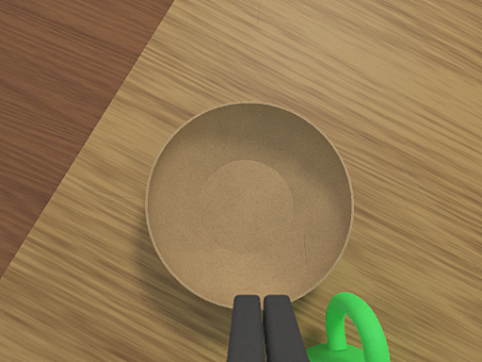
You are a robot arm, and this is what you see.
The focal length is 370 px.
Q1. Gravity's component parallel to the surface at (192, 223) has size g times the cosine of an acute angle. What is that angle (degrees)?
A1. 60°.

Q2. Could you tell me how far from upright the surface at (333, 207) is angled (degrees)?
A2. 37°.

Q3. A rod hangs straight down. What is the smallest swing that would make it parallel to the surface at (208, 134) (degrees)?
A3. 42°.

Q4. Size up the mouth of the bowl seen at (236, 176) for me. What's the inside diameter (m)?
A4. 0.110 m.

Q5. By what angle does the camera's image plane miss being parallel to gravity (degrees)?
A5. 79°.

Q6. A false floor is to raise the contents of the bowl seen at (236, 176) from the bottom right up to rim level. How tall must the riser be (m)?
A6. 0.031 m.

